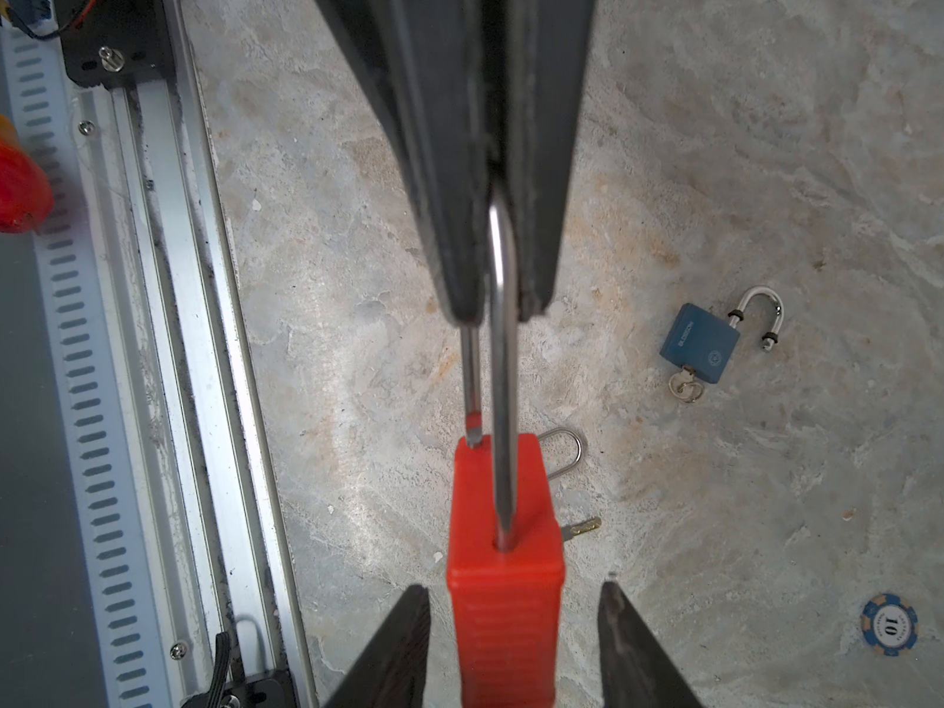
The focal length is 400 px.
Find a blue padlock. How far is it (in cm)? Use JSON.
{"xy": [698, 347], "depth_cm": 28.3}
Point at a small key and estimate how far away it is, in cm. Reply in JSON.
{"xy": [572, 529], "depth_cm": 28.9}
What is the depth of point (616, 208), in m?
0.306
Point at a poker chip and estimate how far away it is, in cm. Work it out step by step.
Position in the image: (887, 615)
Endpoints: (861, 624), (917, 624)
Size in the image = 917 - 861 = 56 px
Real size ~ 4.1 cm
Depth = focal length * real size / size in the image = 400 * 4.1 / 56 = 29.3 cm
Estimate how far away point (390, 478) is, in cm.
28.9
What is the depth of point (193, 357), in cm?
28.8
